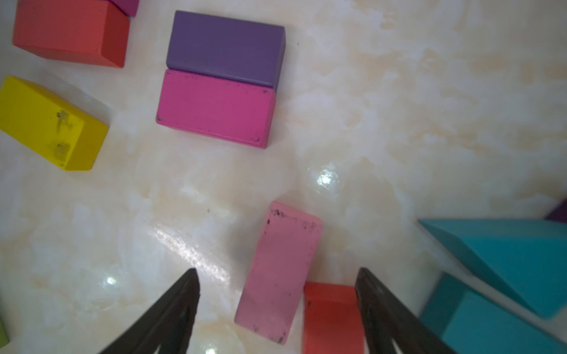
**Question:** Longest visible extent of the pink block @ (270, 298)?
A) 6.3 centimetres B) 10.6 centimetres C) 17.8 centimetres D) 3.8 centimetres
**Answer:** A

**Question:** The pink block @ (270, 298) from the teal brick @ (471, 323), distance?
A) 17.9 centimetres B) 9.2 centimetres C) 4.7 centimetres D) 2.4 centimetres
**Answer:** B

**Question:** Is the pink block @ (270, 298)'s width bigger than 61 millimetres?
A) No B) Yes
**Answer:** A

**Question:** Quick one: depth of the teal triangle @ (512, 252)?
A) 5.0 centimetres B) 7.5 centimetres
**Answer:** B

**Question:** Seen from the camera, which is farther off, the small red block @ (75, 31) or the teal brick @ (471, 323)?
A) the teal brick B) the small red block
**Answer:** B

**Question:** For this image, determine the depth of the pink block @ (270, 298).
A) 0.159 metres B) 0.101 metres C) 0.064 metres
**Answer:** B

